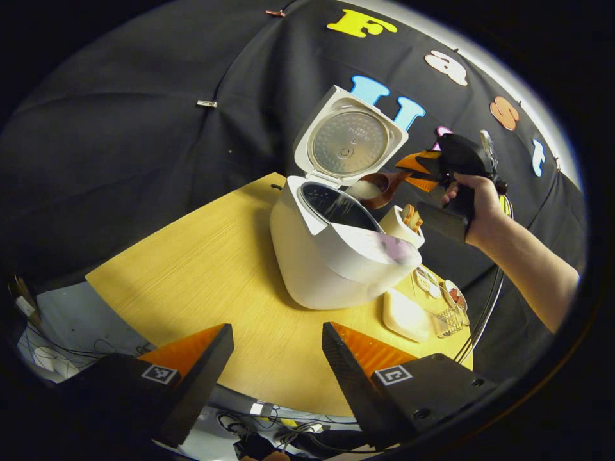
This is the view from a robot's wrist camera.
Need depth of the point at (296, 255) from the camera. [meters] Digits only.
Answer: 0.331
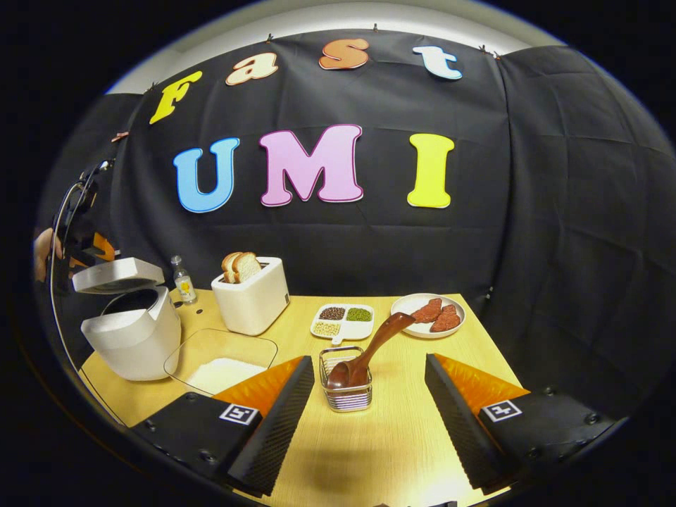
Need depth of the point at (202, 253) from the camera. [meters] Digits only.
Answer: 0.787
